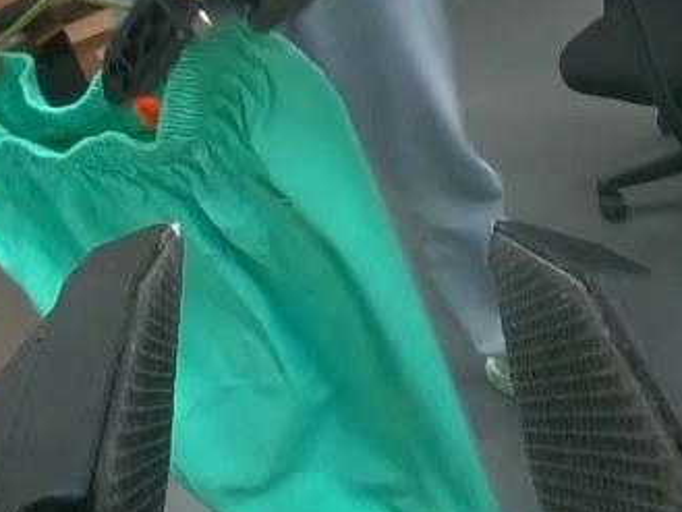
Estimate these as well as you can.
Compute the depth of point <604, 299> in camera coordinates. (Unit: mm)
about 81 mm
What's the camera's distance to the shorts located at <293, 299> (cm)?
about 39.9 cm
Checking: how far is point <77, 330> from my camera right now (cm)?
about 7.5 cm
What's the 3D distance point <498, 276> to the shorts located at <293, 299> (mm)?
about 293 mm
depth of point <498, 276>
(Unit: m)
about 0.110 m
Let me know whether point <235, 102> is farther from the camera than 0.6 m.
no
